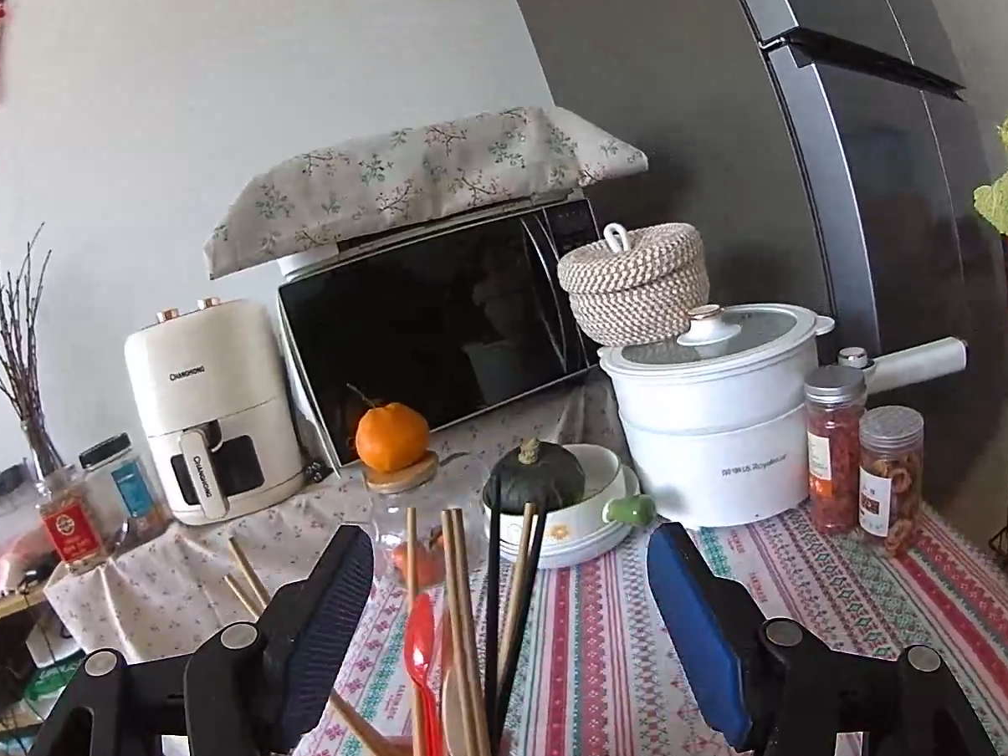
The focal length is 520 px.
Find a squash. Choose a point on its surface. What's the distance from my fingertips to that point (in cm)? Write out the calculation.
Where the fingertips would meet: pixel (517, 541), depth ≈ 12.9 cm
Squash: pixel (539, 474), depth ≈ 50.3 cm
Ahead = object depth - fingertip depth = 50.3 - 12.9 = 37.4 cm
Right of the fingertips ≈ 2.5 cm
Down from the fingertips ≈ 3.7 cm
Straight-line distance = sqrt(ahead^2 + right^2 + down^2) = sqrt(37.4^2 + 2.5^2 + 3.7^2) = 37.7 cm
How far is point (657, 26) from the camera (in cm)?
62.1
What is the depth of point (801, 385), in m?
0.411
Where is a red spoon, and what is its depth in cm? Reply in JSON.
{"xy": [418, 644], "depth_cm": 21.7}
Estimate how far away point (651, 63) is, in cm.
67.5
